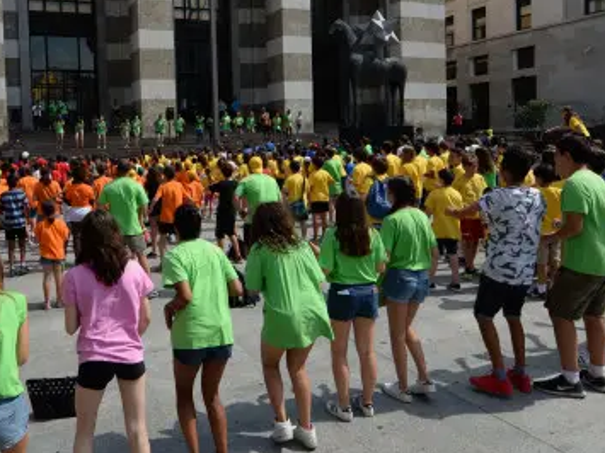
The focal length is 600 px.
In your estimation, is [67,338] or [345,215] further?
[67,338]

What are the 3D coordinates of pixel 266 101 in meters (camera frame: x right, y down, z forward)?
(-2.08, -6.94, 32.49)

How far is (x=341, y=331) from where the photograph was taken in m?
4.71

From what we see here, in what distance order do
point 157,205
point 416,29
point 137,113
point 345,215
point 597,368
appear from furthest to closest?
point 416,29, point 137,113, point 157,205, point 597,368, point 345,215

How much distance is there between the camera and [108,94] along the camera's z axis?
30088 mm

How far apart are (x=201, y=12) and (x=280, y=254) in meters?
31.8

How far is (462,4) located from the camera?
46.0 metres

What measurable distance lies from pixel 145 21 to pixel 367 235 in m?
25.0

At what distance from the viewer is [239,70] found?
33.3 metres

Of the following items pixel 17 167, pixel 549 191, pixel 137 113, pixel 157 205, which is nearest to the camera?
pixel 549 191

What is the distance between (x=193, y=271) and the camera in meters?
3.63

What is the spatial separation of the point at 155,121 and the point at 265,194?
67.2 ft

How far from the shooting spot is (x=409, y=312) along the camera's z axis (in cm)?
513

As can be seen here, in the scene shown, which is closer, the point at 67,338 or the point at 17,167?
the point at 67,338

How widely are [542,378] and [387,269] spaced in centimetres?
178

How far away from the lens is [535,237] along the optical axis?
5231mm

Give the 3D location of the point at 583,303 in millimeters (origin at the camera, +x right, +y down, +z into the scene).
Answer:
(2185, 583, 5303)

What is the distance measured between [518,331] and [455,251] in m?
3.47

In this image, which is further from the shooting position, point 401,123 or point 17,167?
point 401,123

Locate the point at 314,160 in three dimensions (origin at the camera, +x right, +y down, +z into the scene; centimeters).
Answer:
(18, -140, 1260)

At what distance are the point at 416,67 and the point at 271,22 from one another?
8.69m

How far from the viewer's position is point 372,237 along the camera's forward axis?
4.60 meters

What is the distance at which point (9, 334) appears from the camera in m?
2.81
